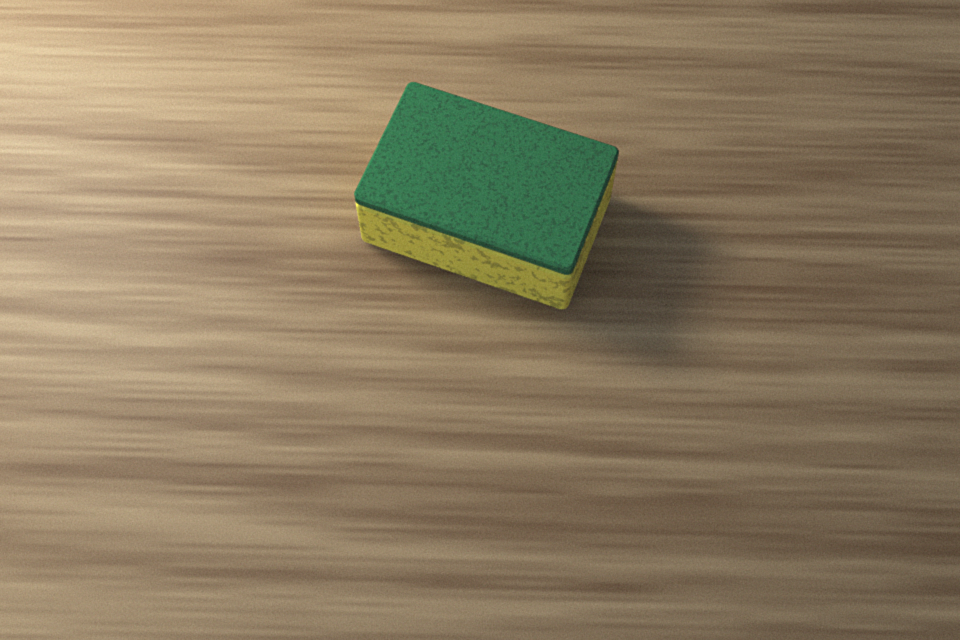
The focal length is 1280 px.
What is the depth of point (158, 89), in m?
0.545
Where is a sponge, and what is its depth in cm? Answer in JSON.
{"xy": [486, 194], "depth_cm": 48.2}
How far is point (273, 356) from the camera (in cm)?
49.4
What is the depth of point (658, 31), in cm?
55.8
